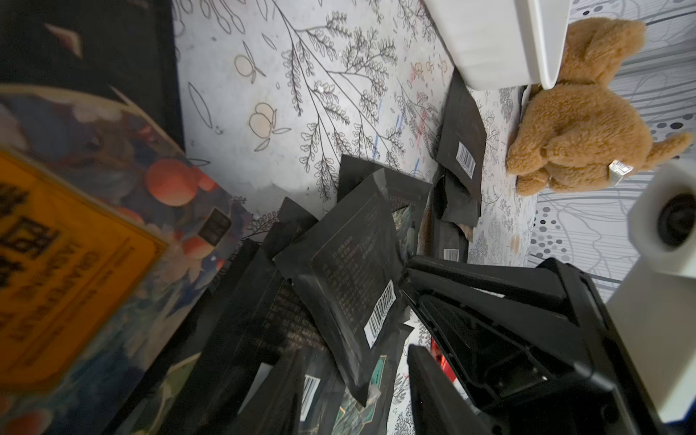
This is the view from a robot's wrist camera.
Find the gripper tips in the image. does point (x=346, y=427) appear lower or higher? Lower.
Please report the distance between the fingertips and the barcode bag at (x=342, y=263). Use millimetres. 37mm.
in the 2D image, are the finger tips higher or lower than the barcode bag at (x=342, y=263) Lower.
